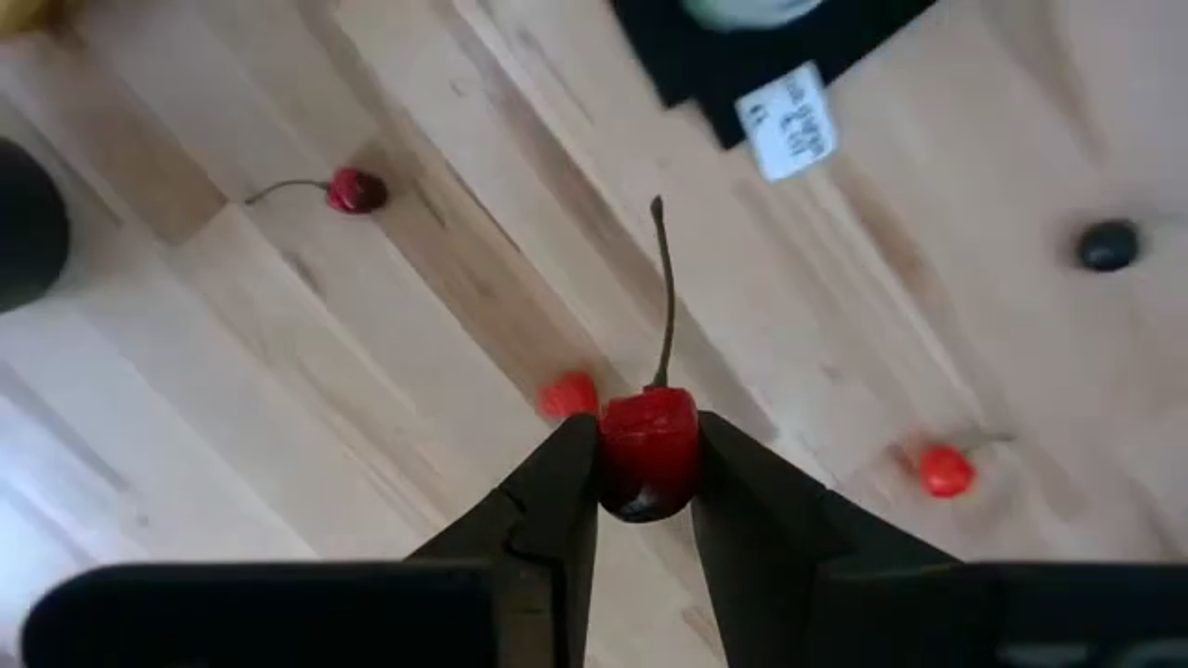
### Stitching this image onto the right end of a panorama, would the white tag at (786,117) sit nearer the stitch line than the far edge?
No.

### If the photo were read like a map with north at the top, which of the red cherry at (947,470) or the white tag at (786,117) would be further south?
The red cherry.

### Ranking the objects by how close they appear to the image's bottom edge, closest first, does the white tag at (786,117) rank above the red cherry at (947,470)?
No.

